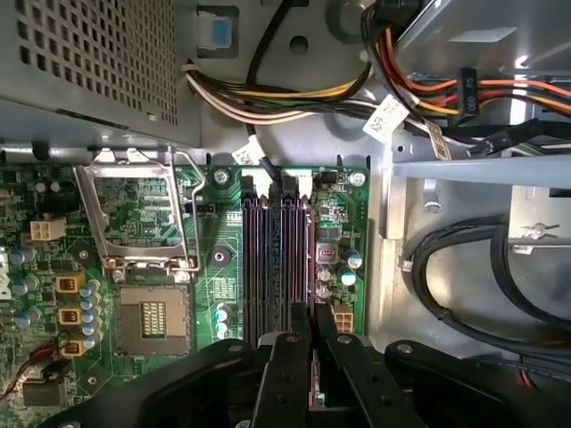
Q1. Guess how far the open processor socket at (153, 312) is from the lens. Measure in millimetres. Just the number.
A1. 197

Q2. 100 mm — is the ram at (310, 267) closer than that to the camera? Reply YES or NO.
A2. NO.

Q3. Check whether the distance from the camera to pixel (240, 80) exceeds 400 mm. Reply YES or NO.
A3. NO.

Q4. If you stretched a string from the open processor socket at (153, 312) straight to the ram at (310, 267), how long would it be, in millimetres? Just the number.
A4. 91

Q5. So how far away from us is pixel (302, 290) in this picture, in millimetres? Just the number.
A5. 189

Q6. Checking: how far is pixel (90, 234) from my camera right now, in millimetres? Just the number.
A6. 191

